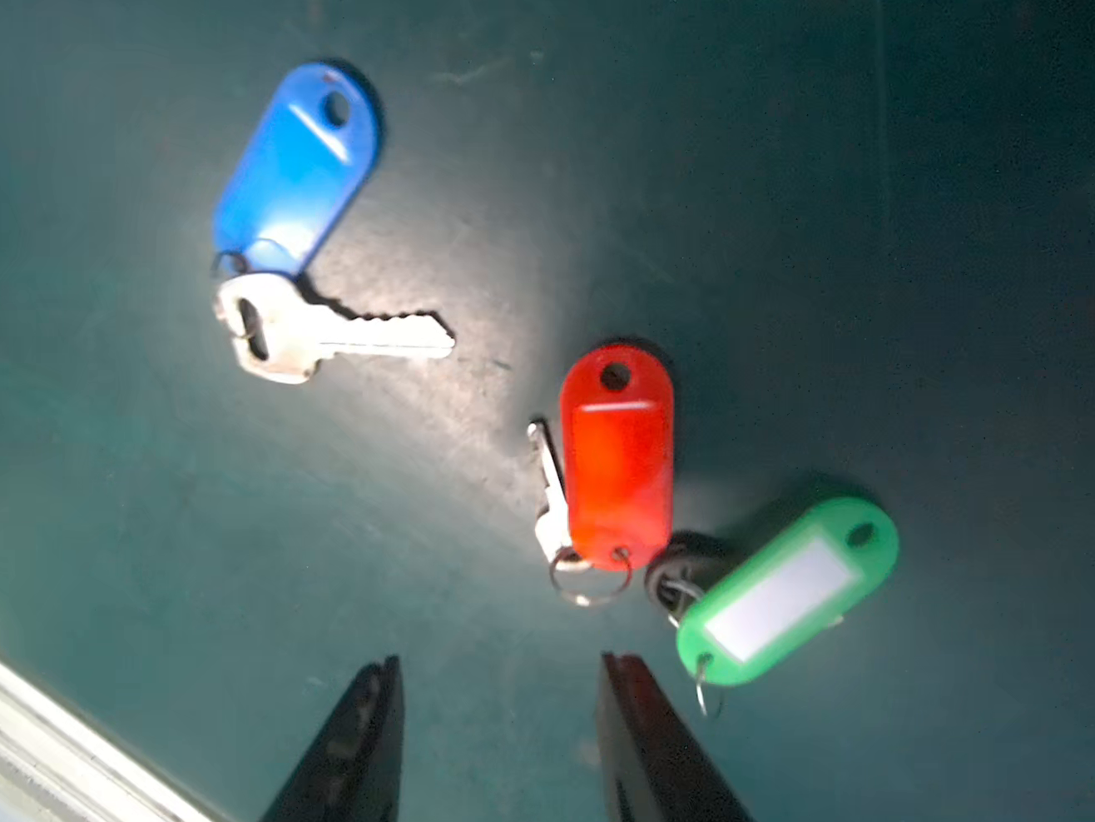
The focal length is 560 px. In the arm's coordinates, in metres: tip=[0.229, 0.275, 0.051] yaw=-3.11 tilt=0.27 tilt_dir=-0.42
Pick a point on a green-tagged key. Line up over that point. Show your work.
Green-tagged key: at (788, 594)
Going straight down, the gripper lands at: (550, 559)
Error right in the image ≈ 0.049 m
Error up in the image ≈ 0.005 m (measured in the arm's xy plane; from this camera angle, the point appears below the landing spot)
Image right, in the arm's axes = (cos(yaw), sin(yaw)) = (cos(-3.11), sin(-3.11)) = (-1.000, -0.032)
Image up, in the arm's axes = (-sin(yaw), cos(yaw)) = (0.032, -1.000)
Move = error right · image right + error up · image up = 0.049 · (-1.000, -0.032) + 0.005 · (0.032, -1.000) = (-0.049, -0.007) m
New position = tip + move = (0.229, 0.275) + (-0.049, -0.007) = (0.180, 0.268) m
Length of the move = √((-0.049)² + (-0.007)²) = 0.049 m
Lined up before the move (within 0.02 m)? 0.049 ≥ 0.02, so no
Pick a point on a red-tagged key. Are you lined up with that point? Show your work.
Red-tagged key: at (619, 464)
Going straight down, the gripper lands at: (550, 559)
Error right in the image ≈ 0.014 m
Error up in the image ≈ 0.029 m
Image right, in the arm's axes = (cos(yaw), sin(yaw)) = (cos(-3.11), sin(-3.11)) = (-1.000, -0.032)
Image up, in the arm's axes = (-sin(yaw), cos(yaw)) = (0.032, -1.000)
Move = error right · image right + error up · image up = 0.014 · (-1.000, -0.032) + 0.029 · (0.032, -1.000) = (-0.013, -0.029) m
New position = tip + move = (0.229, 0.275) + (-0.013, -0.029) = (0.216, 0.246) m
Length of the move = √((-0.013)² + (-0.029)²) = 0.032 m
Lined up (within 0.02 m)? 0.032 ≥ 0.02, so no
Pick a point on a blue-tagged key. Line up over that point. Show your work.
Blue-tagged key: at (294, 161)
Going straight down, the gripper lands at: (550, 559)
Error right in the image ≈ -0.053 m
Error up in the image ≈ 0.083 m
Image right, in the arm's axes = (cos(yaw), sin(yaw)) = (cos(-3.11), sin(-3.11)) = (-1.000, -0.032)
Image up, in the arm's axes = (-sin(yaw), cos(yaw)) = (0.032, -1.000)
Move = error right · image right + error up · image up = -0.053 · (-1.000, -0.032) + 0.083 · (0.032, -1.000) = (0.056, -0.081) m
New position = tip + move = (0.229, 0.275) + (0.056, -0.081) = (0.285, 0.194) m
Length of the move = √(0.056² + (-0.081)²) = 0.098 m
Lined up before the move (within 0.02 m)? 0.098 ≥ 0.02, so no
